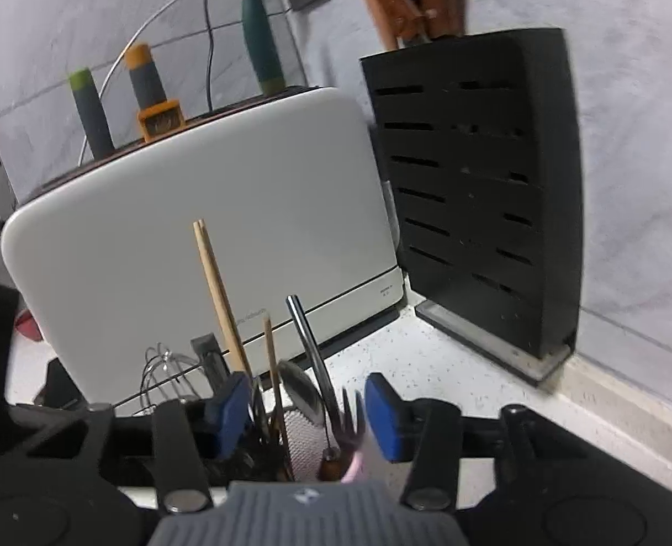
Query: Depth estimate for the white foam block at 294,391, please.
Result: I don't see a white foam block.
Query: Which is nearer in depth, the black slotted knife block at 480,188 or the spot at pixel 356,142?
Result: The black slotted knife block at 480,188.
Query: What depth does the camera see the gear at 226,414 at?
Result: I'd need a view that shows the gear, and this one doesn't.
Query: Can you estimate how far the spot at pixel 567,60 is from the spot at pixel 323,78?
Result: 329 mm.
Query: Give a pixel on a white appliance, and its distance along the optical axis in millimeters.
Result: 148,252, 334 mm
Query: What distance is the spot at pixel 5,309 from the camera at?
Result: 122 mm.
